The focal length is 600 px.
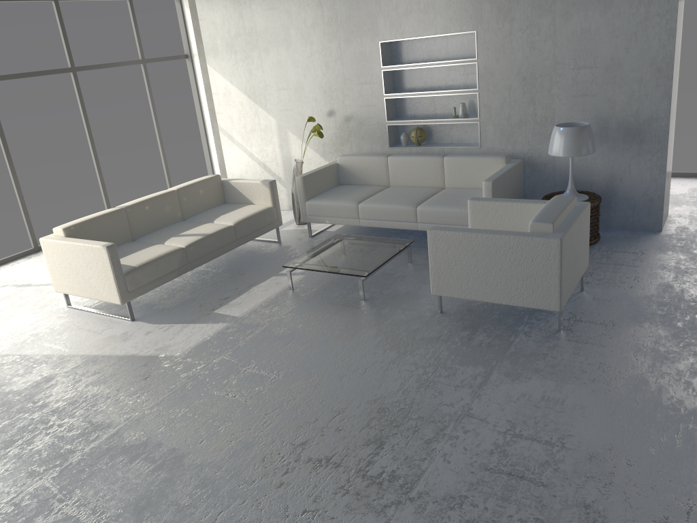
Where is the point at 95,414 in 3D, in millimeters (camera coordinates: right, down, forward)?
(-1356, 819, 3237)

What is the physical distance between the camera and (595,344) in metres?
3.34

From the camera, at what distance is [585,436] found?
2626 mm

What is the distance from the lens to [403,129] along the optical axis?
19.6ft

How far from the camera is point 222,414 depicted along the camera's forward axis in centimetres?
310

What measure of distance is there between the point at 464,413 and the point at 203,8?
213 inches

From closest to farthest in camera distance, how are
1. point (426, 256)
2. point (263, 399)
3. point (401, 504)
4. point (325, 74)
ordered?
point (401, 504) < point (263, 399) < point (426, 256) < point (325, 74)

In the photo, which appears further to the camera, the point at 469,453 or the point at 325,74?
the point at 325,74

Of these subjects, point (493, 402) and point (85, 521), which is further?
point (493, 402)

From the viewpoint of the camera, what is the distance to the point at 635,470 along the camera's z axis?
2405mm

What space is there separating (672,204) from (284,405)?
4.23 metres

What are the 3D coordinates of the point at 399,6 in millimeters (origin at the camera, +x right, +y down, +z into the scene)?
(449, -2259, 5349)

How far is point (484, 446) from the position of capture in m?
2.64

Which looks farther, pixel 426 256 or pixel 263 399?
pixel 426 256

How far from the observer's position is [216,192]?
574cm

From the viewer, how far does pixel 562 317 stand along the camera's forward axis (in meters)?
3.68

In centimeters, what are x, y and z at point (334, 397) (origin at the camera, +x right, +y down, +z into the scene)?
(-7, 71, 313)

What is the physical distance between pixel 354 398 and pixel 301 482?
2.11ft

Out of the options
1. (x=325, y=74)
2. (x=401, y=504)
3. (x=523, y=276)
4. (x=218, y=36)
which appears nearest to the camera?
(x=401, y=504)

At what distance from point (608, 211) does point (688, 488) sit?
3.15m

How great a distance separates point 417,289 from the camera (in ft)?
14.2

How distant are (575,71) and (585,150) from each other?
28.6 inches

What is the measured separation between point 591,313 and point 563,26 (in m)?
2.40
